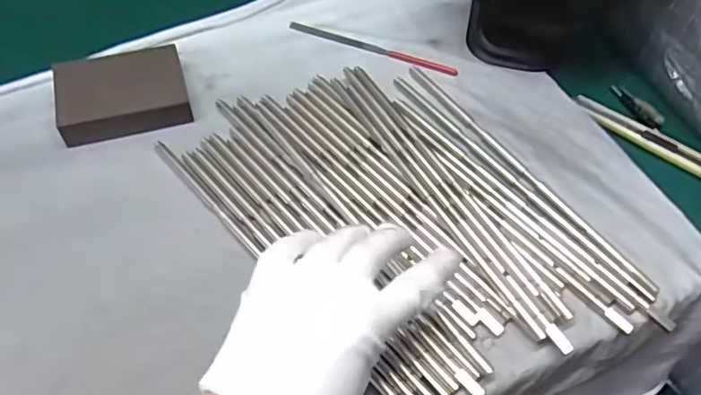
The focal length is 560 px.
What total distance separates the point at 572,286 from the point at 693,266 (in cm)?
8.9

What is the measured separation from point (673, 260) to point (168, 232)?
0.35 meters

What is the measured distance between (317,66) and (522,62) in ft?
0.58

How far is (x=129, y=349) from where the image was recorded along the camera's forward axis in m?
0.35

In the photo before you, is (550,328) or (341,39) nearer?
(550,328)

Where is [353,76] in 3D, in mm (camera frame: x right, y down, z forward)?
(3, -101, 472)

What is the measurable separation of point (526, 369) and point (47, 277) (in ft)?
1.02

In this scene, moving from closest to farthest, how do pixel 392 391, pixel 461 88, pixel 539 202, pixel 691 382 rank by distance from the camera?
pixel 392 391
pixel 539 202
pixel 461 88
pixel 691 382

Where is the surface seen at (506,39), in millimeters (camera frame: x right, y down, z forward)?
(137, -138, 496)

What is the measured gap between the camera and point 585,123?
45.1cm

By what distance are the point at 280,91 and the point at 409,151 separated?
0.12m

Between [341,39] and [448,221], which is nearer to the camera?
[448,221]

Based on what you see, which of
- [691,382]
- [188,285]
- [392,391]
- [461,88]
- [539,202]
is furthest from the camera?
[691,382]

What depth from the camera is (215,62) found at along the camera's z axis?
483mm

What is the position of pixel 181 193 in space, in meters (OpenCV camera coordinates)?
(-0.123, -0.003, 0.409)

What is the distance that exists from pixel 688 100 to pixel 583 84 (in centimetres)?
8.0

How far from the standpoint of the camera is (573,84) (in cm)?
48.1

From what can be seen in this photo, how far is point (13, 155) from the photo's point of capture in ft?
1.39

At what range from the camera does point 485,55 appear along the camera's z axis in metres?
0.49

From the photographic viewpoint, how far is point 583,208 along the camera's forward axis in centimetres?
41.2

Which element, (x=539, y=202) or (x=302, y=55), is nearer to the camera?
(x=539, y=202)

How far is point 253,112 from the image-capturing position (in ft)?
1.49

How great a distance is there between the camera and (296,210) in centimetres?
40.4
